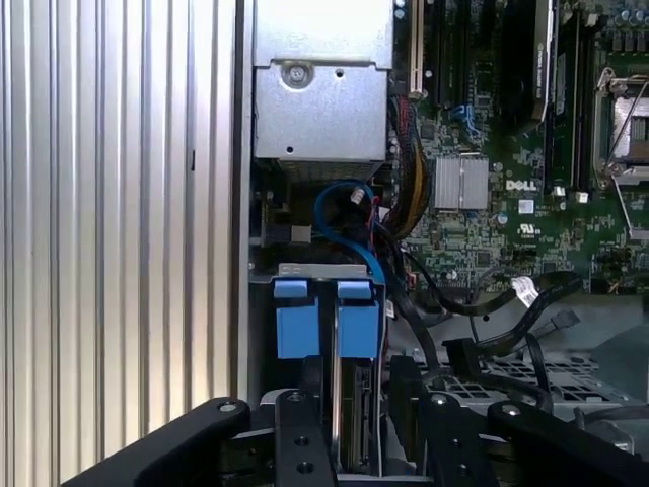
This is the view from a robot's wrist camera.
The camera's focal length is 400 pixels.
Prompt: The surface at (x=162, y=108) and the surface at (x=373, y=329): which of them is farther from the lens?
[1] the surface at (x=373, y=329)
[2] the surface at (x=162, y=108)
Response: 2

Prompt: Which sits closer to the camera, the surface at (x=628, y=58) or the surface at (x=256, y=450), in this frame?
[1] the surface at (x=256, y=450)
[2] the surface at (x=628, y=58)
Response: 1

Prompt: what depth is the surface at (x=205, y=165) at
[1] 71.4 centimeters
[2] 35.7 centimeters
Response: 2

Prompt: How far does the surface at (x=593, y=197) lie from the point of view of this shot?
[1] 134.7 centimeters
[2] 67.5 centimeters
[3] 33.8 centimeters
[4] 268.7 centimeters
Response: 3

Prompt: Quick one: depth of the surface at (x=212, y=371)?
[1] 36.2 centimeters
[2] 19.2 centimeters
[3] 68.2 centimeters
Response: 1

